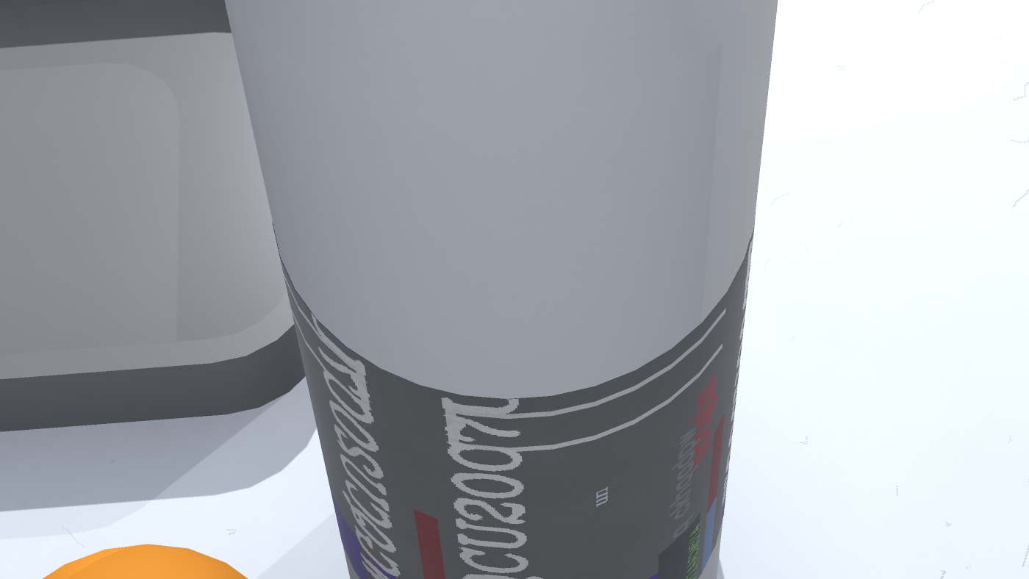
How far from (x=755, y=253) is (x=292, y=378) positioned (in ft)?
0.409

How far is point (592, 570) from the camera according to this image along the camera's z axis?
17.41 inches

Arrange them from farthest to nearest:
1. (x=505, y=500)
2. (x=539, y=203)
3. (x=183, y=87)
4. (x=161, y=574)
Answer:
1. (x=183, y=87)
2. (x=161, y=574)
3. (x=505, y=500)
4. (x=539, y=203)

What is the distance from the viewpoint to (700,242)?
364mm

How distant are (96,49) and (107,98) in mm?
18

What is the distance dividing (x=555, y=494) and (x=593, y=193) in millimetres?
94

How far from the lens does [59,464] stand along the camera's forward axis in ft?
1.814

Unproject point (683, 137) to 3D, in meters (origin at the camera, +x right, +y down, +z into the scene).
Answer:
(0.025, -0.023, 0.333)

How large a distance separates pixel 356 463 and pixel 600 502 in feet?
0.159

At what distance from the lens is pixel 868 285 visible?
574 mm

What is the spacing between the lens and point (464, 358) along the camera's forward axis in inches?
14.58

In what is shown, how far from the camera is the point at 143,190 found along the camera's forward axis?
0.593 m

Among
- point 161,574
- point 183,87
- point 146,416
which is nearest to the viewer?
point 161,574

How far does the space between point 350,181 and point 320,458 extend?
0.223m

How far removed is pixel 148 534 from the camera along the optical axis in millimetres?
542

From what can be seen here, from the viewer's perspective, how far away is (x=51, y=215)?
59.0 centimetres

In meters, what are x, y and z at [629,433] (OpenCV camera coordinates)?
(0.021, 0.026, 0.401)

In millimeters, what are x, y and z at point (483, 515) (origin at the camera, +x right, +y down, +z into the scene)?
(-6, 43, 419)

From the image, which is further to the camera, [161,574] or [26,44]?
[26,44]

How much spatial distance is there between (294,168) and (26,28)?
0.299 metres

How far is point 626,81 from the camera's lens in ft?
1.035

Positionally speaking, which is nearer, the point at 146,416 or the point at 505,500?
the point at 505,500
